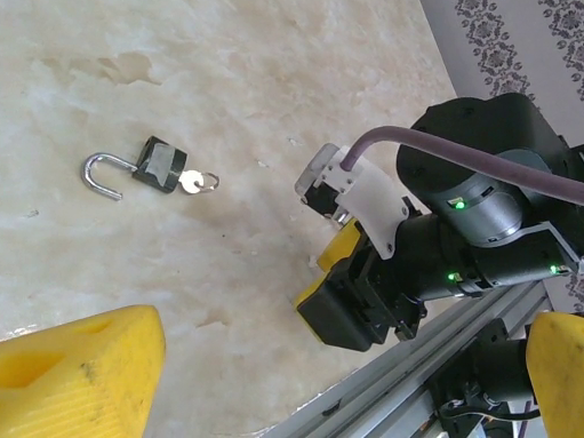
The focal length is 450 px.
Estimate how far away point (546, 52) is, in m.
0.754
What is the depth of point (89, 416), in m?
0.070
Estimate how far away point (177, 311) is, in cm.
29.4
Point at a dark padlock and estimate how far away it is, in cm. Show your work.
Position in the image: (161, 162)
Opposite edges: (139, 155), (181, 174)
Span in pixels = √((181 - 139)² + (174 - 155)²) = 46 px
Physical span ≈ 3.0 cm
Distance from the camera = focal length × physical span / span in pixels = 450 × 3.0 / 46 = 29.3 cm
